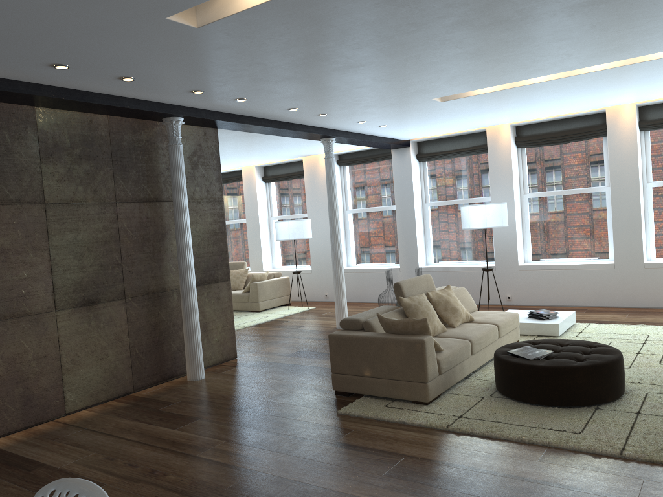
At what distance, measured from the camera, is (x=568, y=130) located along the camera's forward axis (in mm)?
9157

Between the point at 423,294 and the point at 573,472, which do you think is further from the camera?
the point at 423,294

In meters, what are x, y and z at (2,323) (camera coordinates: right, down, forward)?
(-2.86, 0.65, 4.98)

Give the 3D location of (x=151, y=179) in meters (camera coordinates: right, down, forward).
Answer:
(-1.98, -0.76, 6.31)

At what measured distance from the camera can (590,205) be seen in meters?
9.14

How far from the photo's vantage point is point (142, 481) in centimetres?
383

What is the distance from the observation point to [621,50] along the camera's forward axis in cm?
527

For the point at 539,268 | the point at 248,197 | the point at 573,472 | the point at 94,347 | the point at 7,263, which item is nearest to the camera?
the point at 573,472

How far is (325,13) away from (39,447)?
158 inches

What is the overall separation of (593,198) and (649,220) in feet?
2.82

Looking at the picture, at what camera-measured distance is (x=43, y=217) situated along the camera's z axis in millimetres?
5310

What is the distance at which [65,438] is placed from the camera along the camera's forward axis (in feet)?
15.7

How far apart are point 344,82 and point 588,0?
2.41 m

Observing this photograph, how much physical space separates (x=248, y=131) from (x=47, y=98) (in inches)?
111

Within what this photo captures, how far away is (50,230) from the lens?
536cm

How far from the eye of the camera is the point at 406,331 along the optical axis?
5023 mm

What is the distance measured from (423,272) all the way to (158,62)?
6.99 meters

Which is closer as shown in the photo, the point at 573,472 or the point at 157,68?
the point at 573,472

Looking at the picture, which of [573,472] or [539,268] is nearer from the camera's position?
[573,472]

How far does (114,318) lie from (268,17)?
356 cm

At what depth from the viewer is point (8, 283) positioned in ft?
16.5

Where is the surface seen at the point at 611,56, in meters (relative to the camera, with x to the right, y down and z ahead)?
(2.67, -1.83, 5.48)

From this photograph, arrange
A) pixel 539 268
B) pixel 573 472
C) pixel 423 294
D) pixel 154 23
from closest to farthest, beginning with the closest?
pixel 573 472 < pixel 154 23 < pixel 423 294 < pixel 539 268
